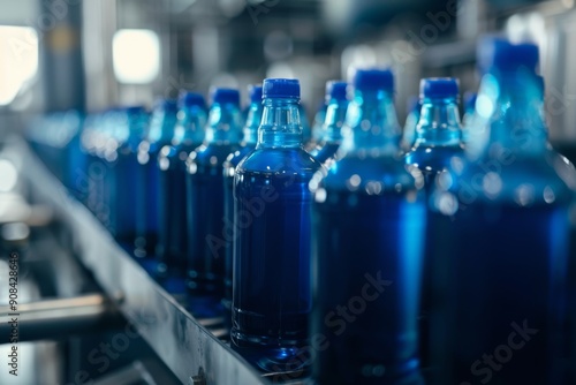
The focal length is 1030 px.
Input: real length of the blue bottle cap at (506, 55) in centimeters?
Output: 3.0 cm
